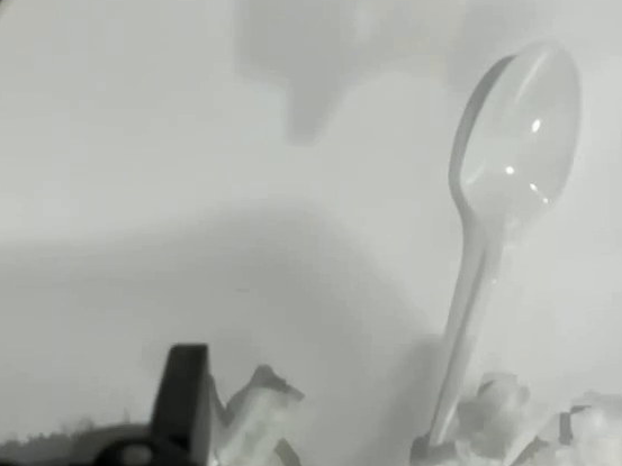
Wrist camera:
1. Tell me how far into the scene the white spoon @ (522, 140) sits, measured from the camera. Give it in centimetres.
23.8
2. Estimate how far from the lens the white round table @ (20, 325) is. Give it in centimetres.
24.1
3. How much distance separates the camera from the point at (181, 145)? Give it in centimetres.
23.4
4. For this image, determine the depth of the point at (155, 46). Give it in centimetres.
22.8
